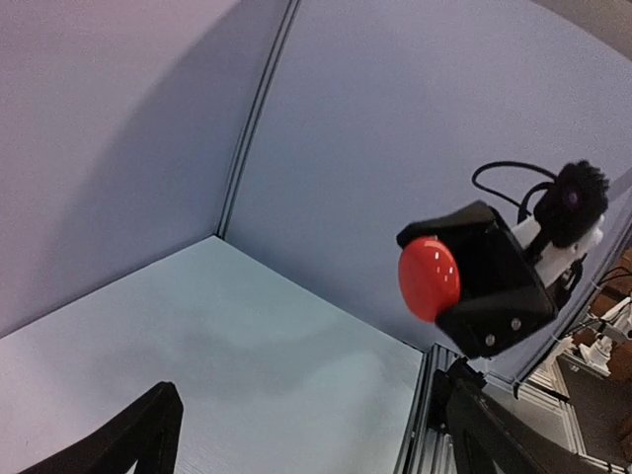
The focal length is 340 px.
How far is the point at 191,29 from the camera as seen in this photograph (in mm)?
537

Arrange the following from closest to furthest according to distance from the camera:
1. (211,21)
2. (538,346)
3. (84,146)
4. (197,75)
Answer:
(84,146), (211,21), (197,75), (538,346)

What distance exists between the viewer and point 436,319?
6.71 inches

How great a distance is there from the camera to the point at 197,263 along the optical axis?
0.85 metres

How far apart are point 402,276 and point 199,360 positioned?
52.6 centimetres

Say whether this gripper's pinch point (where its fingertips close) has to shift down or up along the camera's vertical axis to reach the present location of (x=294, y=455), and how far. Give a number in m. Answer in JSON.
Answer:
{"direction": "down", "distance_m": 0.318}

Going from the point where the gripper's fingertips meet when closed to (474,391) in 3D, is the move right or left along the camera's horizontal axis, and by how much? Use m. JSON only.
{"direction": "right", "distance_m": 0.048}

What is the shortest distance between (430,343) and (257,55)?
916 mm

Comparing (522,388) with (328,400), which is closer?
(328,400)

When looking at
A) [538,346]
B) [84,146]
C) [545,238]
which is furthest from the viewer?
[538,346]

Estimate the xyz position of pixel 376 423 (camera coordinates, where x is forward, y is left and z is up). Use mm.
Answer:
(589, -126, -379)

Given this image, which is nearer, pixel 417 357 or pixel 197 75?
pixel 197 75

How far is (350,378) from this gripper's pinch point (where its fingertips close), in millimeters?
649

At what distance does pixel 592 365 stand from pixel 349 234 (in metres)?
1.21

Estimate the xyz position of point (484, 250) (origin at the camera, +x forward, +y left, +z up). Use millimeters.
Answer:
(221, -123, -13)

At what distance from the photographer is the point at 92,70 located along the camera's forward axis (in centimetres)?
40.1

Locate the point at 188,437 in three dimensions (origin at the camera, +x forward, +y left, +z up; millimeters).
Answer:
(438, 197, -323)

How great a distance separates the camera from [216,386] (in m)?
0.55

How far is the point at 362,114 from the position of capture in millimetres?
797

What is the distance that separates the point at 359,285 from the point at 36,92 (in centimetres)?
85.9

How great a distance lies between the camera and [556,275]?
0.793ft

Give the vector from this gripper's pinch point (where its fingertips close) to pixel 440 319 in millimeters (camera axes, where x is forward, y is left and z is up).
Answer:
(76, -68, 6)

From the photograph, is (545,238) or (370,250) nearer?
(545,238)

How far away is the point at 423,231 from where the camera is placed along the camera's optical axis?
199 mm

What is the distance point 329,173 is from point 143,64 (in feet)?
1.74

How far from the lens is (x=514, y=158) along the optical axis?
0.68m

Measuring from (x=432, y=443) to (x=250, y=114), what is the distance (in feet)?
3.05
